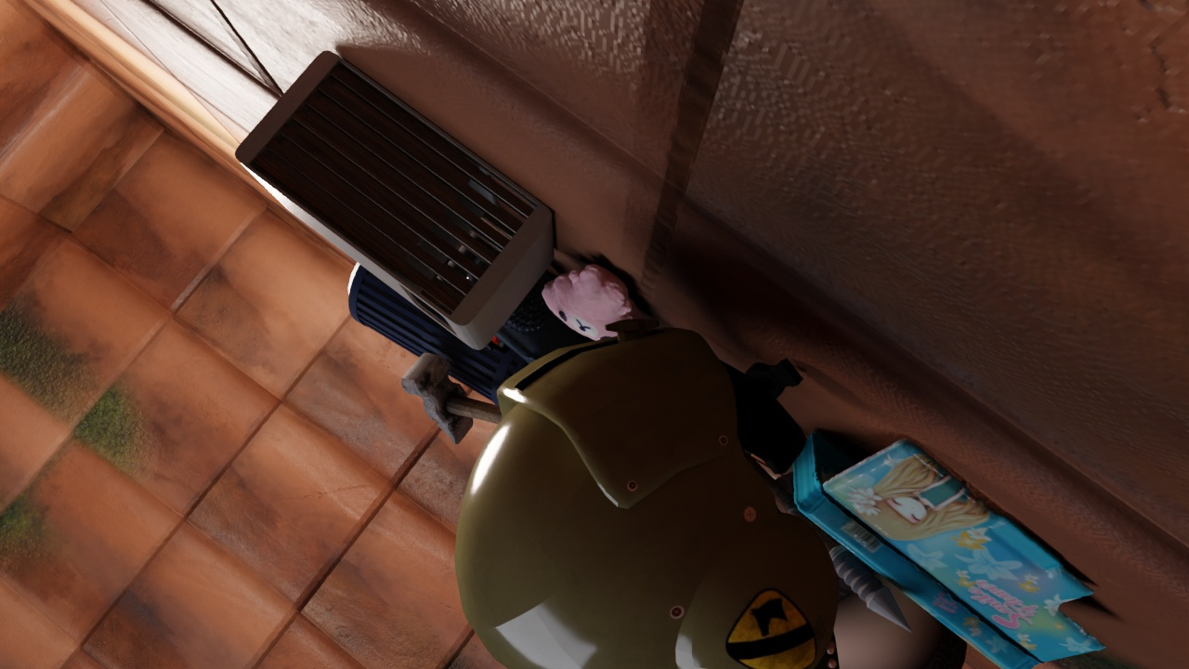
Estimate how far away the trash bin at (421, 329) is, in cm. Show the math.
Edge pixels: (348, 285), (507, 379)
True span ≈ 22.0 cm
Span in pixels = √((507 - 348)² + (379 - 285)²) = 185 px
Focal length ≈ 850 px
Depth = focal length · true span / span in pixels = 850 · 22.0 / 185 = 101.1 cm
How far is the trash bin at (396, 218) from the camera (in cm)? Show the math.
Edge pixels: (277, 100), (531, 291)
True span ≈ 26.5 cm
Span in pixels = √((531 - 277)² + (291 - 100)²) = 318 px
Depth = focal length · true span / span in pixels = 850 · 26.5 / 318 = 70.8 cm
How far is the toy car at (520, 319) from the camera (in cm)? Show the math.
Edge pixels: (541, 286), (499, 343)
True span ≈ 7.2 cm
Span in pixels = √((541 - 499)² + (343 - 286)²) = 71 px
Depth = focal length · true span / span in pixels = 850 · 7.2 / 71 = 86.2 cm
